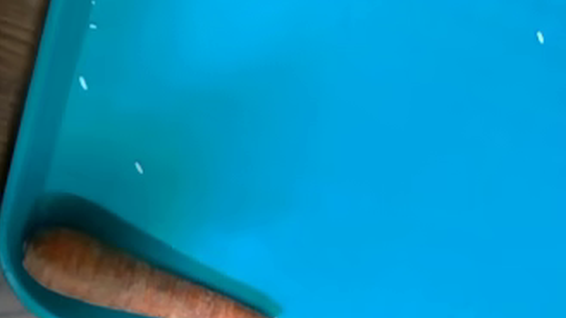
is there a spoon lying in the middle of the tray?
No, there's no spoon there.
Which is at a greater distance from the camera, the surface at [95, 246] or the surface at [313, 159]?
Farther: the surface at [313, 159]
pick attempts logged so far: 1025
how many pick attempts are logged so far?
1025 pick attempts are logged so far.
What is the depth value of the orange carrot near [150, 286]? Roughly is fine.
I'd say 23 centimeters.
I'd like the distance from the camera to the surface at [78, 188]. Roughly is fine.
I'd say 24 centimeters.
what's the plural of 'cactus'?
cacti or cactuses
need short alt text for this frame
A carrot in the corner of a blue tray with a few small white specks scattered around.
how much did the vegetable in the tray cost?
Can't tell, nothing in the photo shows a price.
How far does the camera sit from the surface at [298, 11]? Roughly is fine.
24 centimeters from the camera.
